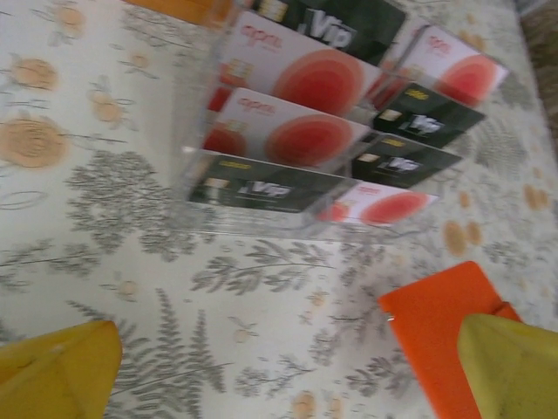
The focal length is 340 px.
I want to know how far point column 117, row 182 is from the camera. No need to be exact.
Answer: 0.19 metres
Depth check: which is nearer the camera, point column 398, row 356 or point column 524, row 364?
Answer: Point column 524, row 364
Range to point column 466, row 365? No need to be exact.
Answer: 0.09 metres
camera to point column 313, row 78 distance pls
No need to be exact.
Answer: 0.18 metres
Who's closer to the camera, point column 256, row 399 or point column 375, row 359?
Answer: Point column 256, row 399
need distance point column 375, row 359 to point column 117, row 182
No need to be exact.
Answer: 0.22 metres
